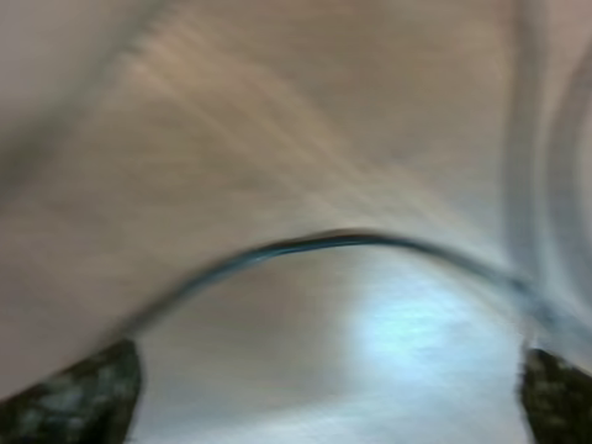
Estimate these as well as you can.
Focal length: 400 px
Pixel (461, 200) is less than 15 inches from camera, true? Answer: Yes.
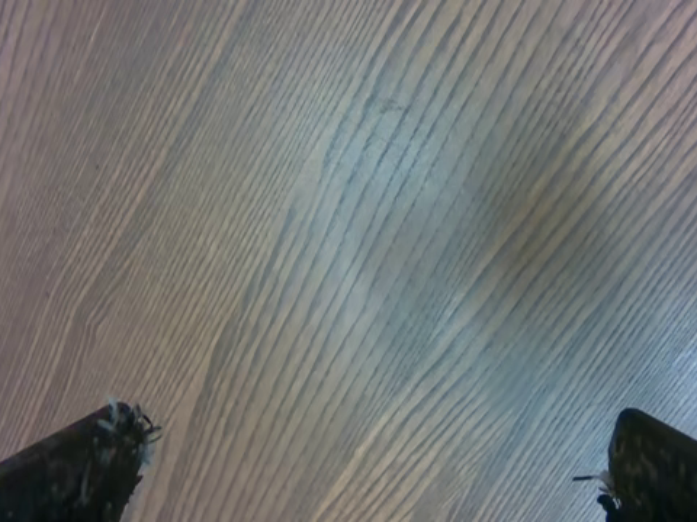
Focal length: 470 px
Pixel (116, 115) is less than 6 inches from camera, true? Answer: No.
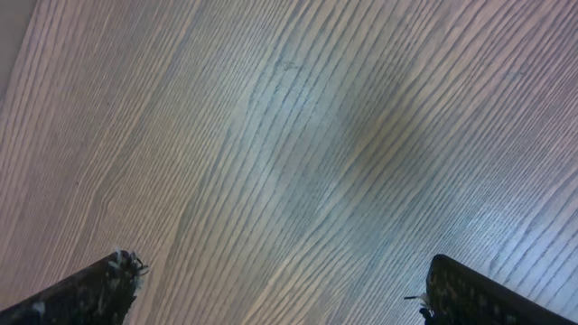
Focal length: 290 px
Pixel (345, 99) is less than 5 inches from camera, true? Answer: No.
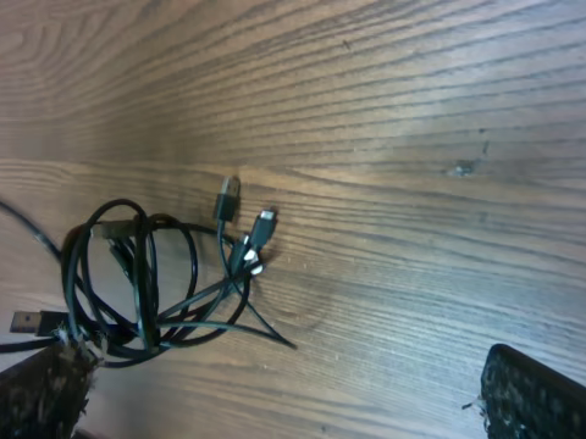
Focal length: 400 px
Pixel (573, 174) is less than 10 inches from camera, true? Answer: Yes.
